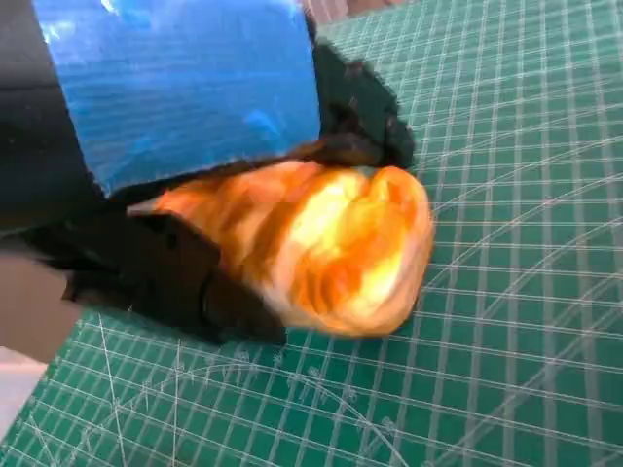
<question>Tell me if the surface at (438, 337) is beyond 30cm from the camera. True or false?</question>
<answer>false</answer>
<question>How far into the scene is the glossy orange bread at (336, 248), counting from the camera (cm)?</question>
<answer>10.6cm</answer>
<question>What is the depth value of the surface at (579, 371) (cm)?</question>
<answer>10.1cm</answer>
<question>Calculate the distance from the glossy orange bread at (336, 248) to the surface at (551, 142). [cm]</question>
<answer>10.2cm</answer>
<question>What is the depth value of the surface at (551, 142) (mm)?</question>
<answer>145mm</answer>
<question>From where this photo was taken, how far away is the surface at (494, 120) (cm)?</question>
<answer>16.3cm</answer>
